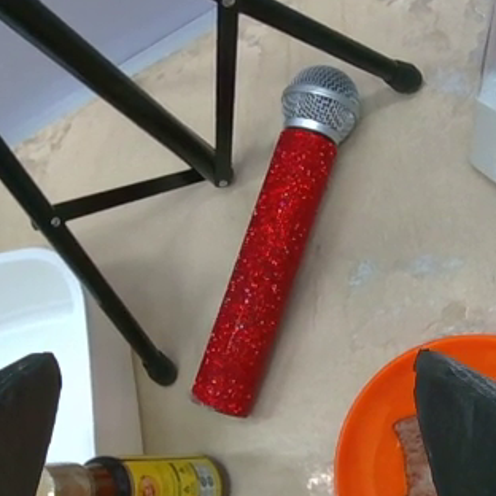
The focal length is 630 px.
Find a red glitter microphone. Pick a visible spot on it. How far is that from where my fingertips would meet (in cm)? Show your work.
Where the fingertips would meet: at (232, 366), depth: about 14.9 cm
Red glitter microphone: at (318, 99), depth: about 38.5 cm
Forward = object depth - fingertip depth = 38.5 - 14.9 = 23.6 cm
Right of the fingertips: about 5.1 cm
Down from the fingertips: about -13.6 cm
Total distance = sqrt(forward^2 + right^2 + down^2) = sqrt(23.6^2 + 5.1^2 + (-13.6)^2) = 27.7 cm
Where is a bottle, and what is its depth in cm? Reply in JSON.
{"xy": [132, 492], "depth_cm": 31.3}
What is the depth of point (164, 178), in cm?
41.1
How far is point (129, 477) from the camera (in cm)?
31.5
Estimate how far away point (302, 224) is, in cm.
39.2
